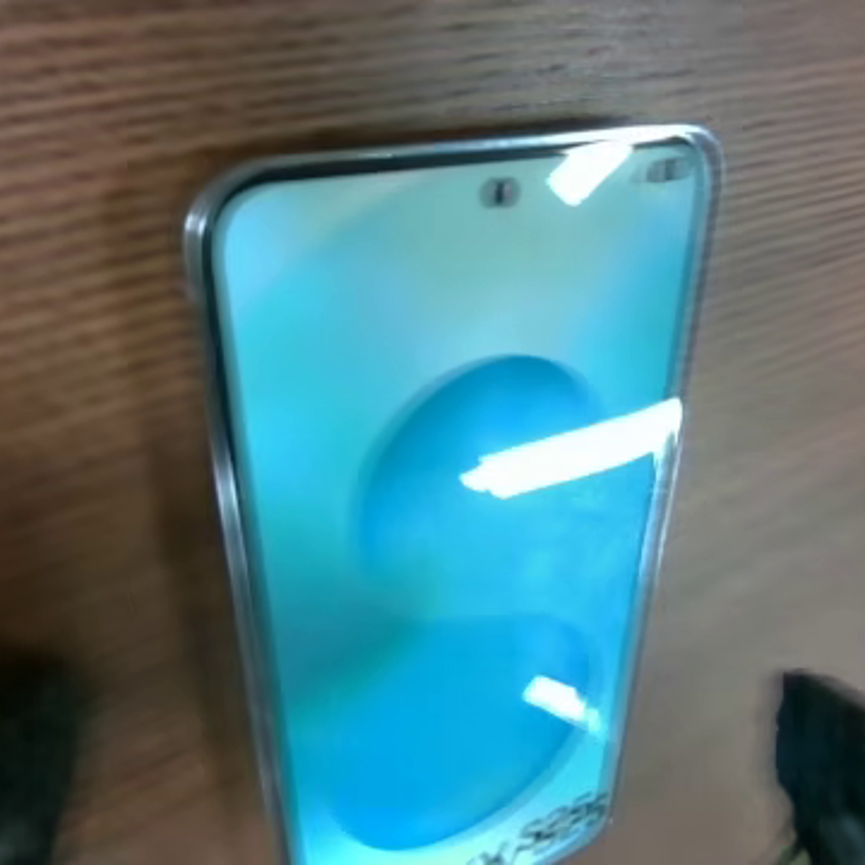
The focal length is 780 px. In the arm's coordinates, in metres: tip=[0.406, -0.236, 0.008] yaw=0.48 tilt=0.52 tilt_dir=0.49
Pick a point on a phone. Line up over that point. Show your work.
Phone: at (443, 287)
Going straight down, the gripper lands at: (362, 621)
Gap right in the image ≈ 0.011 m
Gap up in the image ≈ 0.047 m
Image right, in the arm's axes = (cos(yaw), sin(yaw)) = (cos(0.48), sin(0.48)) = (0.887, 0.462)
Image up, in the arm's axes = (-sin(yaw), cos(yaw)) = (-0.462, 0.887)
Move = gap right · image right + gap up · image up = 0.011 · (0.887, 0.462) + 0.047 · (-0.462, 0.887) = (-0.012, 0.047) m
Target = tip + move = (0.406, -0.236) + (-0.012, 0.047) = (0.394, -0.189) m
Length of the move = √((-0.012)² + 0.047²) = 0.049 m
Lined up before moving (within 0.02 m)? 0.049 ≥ 0.02, so no
